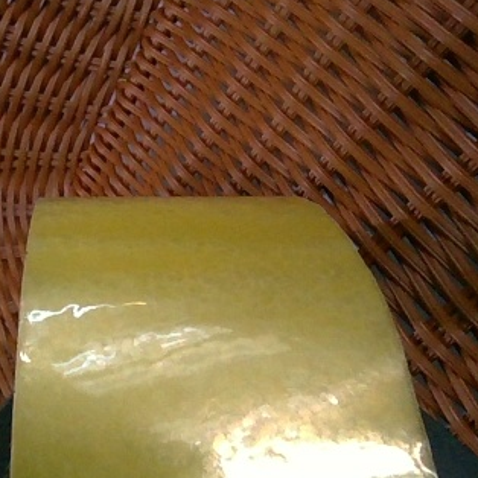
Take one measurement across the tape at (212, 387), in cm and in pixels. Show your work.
Actual size ≈ 4.9 cm
Edge pixels: (14, 398), (414, 398)
Size in pixels = 414 − 14 = 400 px
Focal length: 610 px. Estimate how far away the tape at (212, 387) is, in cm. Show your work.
Distance = focal length × actual size / size in pixels = 610 × 4.9 / 400 = 7.5 cm
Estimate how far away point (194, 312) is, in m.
0.079
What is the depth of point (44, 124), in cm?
22.8
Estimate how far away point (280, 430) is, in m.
0.072
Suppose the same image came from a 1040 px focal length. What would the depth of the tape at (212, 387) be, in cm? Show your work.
Distance = focal length × actual size / size in pixels = 1040 × 4.9 / 400 = 12.7 cm
